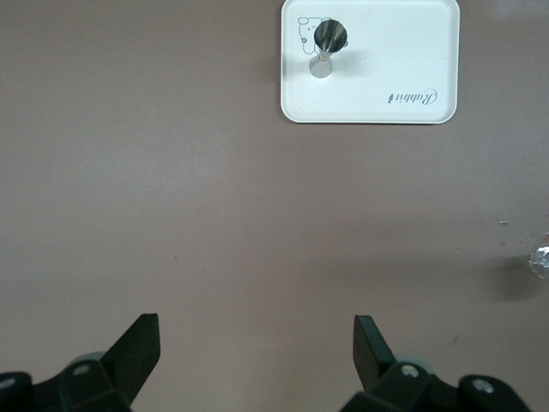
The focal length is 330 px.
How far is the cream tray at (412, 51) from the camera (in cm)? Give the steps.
Physical span ≈ 31.3 cm
Edge pixels: (280, 62), (458, 62)
Span in the image = 458 - 280 = 178 px
Depth = focal length * physical span / span in the image = 330 * 31.3 / 178 = 58.0 cm
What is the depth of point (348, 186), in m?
0.597
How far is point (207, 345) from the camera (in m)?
0.617
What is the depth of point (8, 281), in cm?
60.9
